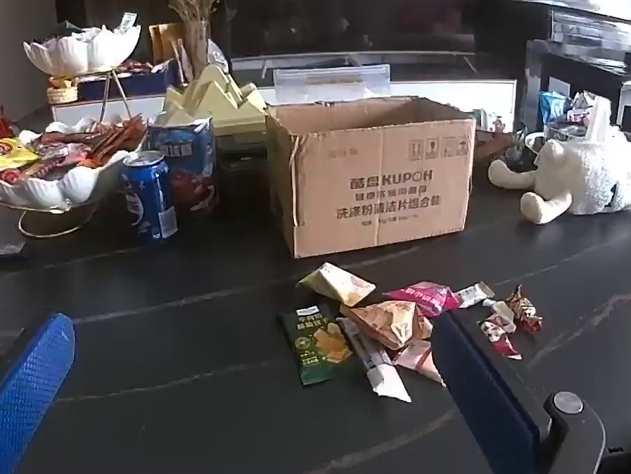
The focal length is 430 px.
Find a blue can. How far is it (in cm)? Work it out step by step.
Pixel: (145, 171)
Opposite edges: (126, 200), (171, 192)
Span in the image = √((171 - 126)² + (200 - 192)²) = 46 px
Physical span ≈ 5.8 cm
Distance from the camera = focal length × physical span / span in the image = 430 × 5.8 / 46 = 54.2 cm
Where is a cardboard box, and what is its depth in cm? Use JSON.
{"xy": [376, 171], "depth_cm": 45.9}
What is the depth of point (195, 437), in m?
0.291
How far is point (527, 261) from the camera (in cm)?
44.5
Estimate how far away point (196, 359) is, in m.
0.369
